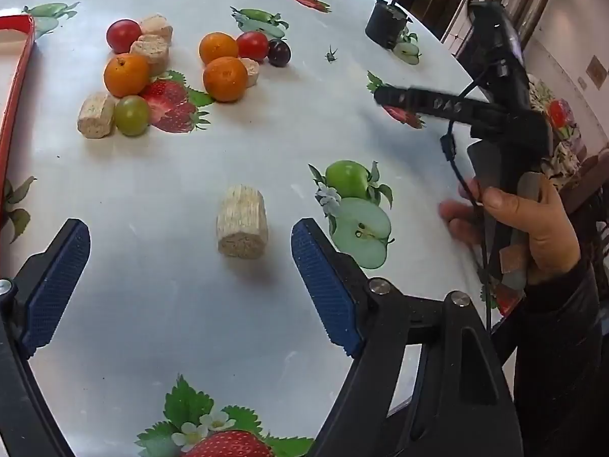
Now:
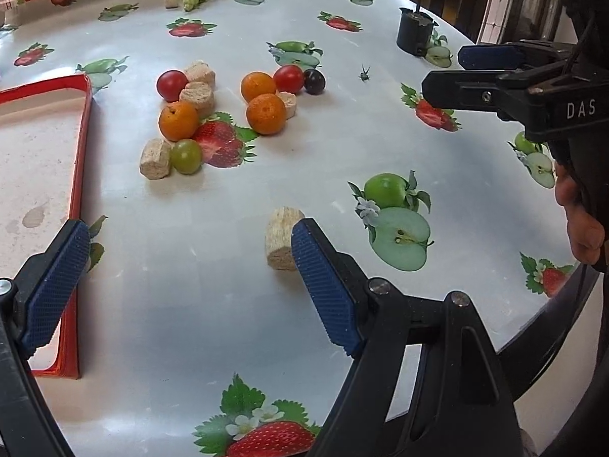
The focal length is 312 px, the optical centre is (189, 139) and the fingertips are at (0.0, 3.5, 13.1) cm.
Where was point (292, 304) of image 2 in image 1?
[244, 297]
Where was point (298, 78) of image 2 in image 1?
[263, 46]
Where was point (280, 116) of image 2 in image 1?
[241, 83]
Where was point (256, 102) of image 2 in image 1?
[216, 65]
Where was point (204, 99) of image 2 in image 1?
[158, 54]
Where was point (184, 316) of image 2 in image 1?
[120, 303]
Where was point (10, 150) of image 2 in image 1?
out of view
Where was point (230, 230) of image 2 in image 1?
[177, 205]
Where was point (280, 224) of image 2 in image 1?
[236, 205]
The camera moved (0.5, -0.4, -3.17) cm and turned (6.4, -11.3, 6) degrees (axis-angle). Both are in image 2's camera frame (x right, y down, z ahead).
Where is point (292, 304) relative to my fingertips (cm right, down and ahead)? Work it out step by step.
Match in image 1: (244, 297)
Lens distortion: too large to triangulate
Depth by eye ≈ 16.6 cm
Right of the camera ≈ 6.3 cm
Down from the camera ≈ 10.2 cm
Offset = (right, down, depth) - fingertips = (6.3, 10.2, 16.6) - (0.0, 3.5, 13.1) = (6.3, 6.7, 3.5) cm
If I closed now, would that point be between the fingertips? no
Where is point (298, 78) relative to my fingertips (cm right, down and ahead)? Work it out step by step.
Match in image 1: (263, 46)
Lens distortion: too large to triangulate
Depth by eye ≈ 30.9 cm
Right of the camera ≈ 11.4 cm
Down from the camera ≈ -6.4 cm
Offset = (right, down, depth) - fingertips = (11.4, -6.4, 30.9) - (0.0, 3.5, 13.1) = (11.4, -9.9, 17.8) cm
If I closed now, would that point be between the fingertips? no
